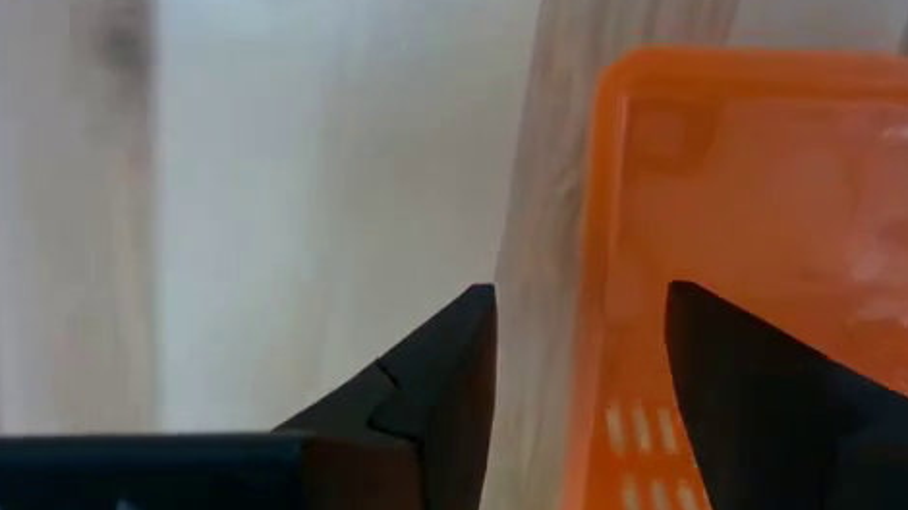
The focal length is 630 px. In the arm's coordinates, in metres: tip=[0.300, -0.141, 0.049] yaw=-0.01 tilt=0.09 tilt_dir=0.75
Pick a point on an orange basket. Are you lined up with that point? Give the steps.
Orange basket: at (889, 196)
Where the gripper would land: (548, 213)
Gap right in the image ≈ 0.090 m
Gap up in the image ≈ 0.004 m
Image right, in the arm's axes = (cos(yaw), sin(yaw)) = (cos(-0.01), sin(-0.01)) = (1.000, -0.010)
Image up, in the arm's axes = (-sin(yaw), cos(yaw)) = (0.010, 1.000)
Move = gap right × image right + gap up × image up = 0.090 × (1.000, -0.010) + 0.004 × (0.010, 1.000) = (0.090, 0.003) m
New position = tip + move = (0.300, -0.141) + (0.090, 0.003) = (0.390, -0.138) m
Length of the move = √(0.090² + 0.003²) = 0.090 m
Lined up (within 0.02 m)? 0.090 ≥ 0.02, so no
